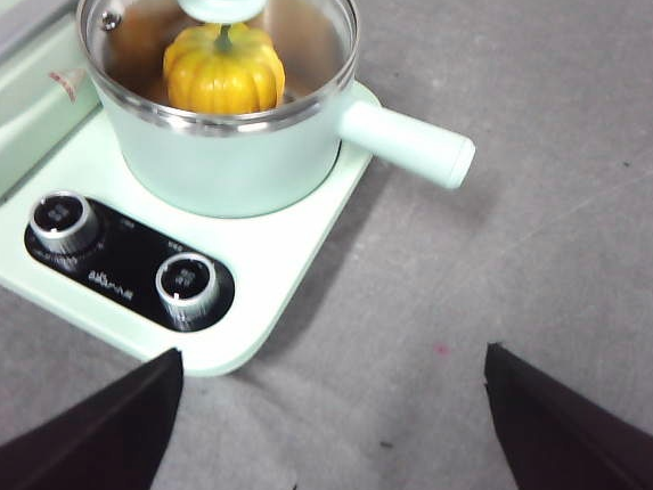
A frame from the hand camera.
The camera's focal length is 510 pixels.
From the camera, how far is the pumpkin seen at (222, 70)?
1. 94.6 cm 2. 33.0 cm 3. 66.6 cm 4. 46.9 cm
2
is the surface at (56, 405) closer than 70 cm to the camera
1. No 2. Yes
2
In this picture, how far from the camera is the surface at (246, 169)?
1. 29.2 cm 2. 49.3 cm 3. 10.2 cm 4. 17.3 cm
1
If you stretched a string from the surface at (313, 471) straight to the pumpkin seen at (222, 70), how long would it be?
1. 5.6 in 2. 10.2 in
2
